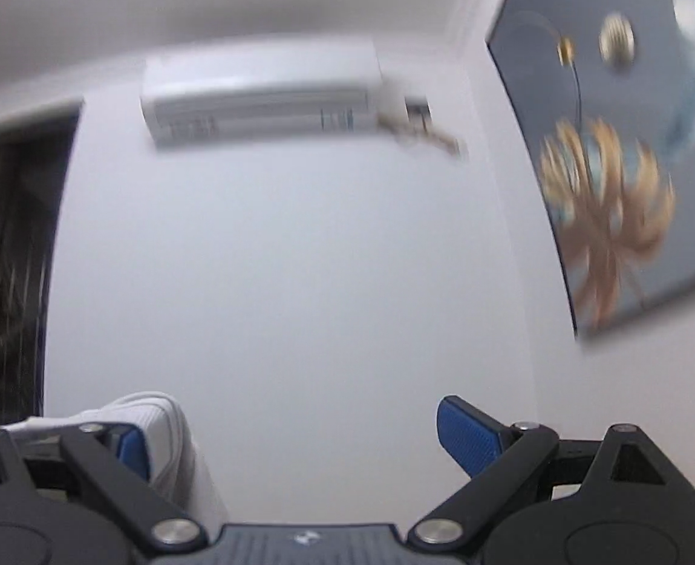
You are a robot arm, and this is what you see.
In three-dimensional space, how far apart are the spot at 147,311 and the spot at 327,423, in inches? 25 in
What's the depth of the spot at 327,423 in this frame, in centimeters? 124 cm
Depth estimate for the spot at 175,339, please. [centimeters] 127 cm
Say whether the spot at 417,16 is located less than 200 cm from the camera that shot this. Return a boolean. true
